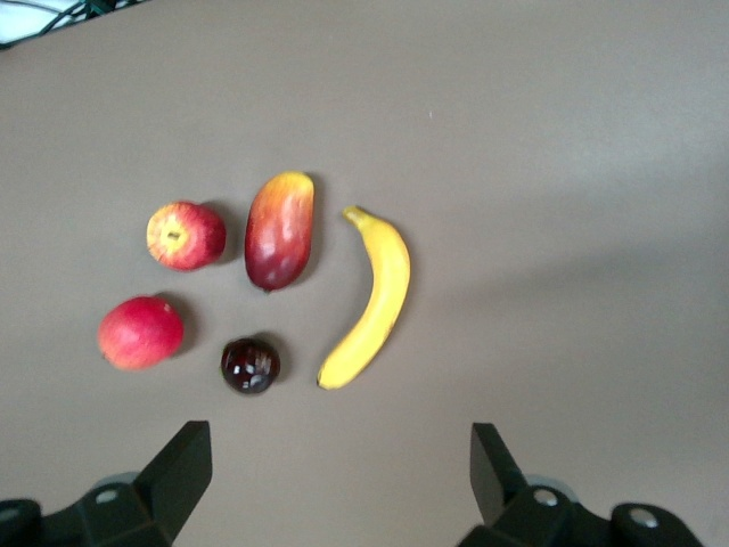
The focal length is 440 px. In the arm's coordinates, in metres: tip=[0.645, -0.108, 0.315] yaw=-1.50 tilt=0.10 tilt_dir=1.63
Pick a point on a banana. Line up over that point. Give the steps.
Banana: pixel (374, 302)
Where the gripper would land: (385, 317)
Error right in the image ≈ -0.011 m
Error up in the image ≈ 0.014 m
Image right, in the arm's axes = (cos(yaw), sin(yaw)) = (cos(-1.50), sin(-1.50)) = (0.071, -0.997)
Image up, in the arm's axes = (-sin(yaw), cos(yaw)) = (0.997, 0.071)
Move = error right * image right + error up * image up = -0.011 * (0.071, -0.997) + 0.014 * (0.997, 0.071) = (0.013, 0.012) m
Target = tip + move = (0.645, -0.108) + (0.013, 0.012) = (0.658, -0.096) m
Distance to move = sqrt(0.013^2 + 0.012^2) = 0.018 m
Lined up already (within 0.02 m)? 0.018 < 0.02, so yes
